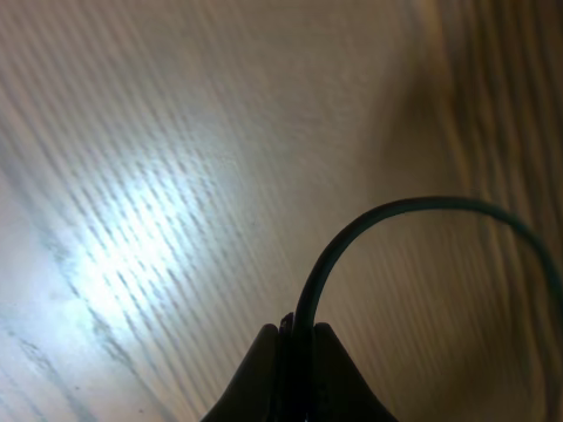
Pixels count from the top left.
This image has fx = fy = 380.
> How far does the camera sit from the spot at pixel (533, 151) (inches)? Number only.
6.3
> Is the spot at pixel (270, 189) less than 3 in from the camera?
no
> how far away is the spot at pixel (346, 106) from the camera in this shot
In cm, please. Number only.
15.9
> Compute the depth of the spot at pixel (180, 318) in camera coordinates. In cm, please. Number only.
19.3
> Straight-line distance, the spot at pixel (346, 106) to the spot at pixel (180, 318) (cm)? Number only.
13.0
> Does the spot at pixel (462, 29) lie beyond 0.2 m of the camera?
no
